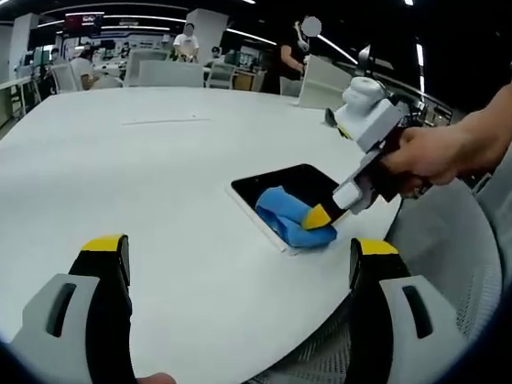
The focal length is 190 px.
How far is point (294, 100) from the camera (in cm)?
148.4
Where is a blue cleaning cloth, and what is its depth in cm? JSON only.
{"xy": [278, 208], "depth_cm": 26.3}
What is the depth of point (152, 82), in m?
1.026
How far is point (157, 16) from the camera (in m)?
3.870
